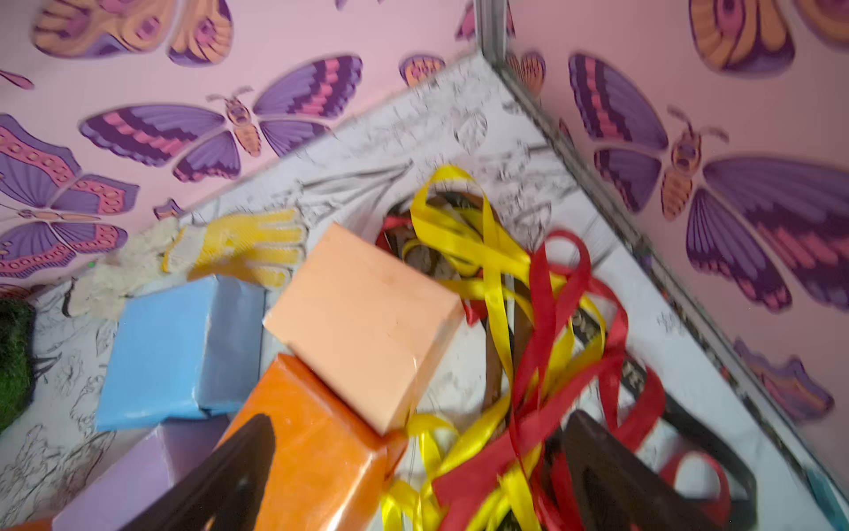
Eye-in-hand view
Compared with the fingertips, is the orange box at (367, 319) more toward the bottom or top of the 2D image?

top

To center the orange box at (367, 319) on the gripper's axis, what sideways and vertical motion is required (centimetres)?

5.0 left and 8.7 down

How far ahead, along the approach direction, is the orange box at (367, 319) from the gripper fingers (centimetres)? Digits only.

16.8

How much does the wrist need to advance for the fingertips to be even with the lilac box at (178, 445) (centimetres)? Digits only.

11.8

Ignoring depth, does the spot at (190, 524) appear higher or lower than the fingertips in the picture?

lower

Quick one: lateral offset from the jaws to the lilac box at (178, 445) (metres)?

0.232 left

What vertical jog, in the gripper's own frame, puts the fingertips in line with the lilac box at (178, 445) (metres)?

0.190 down

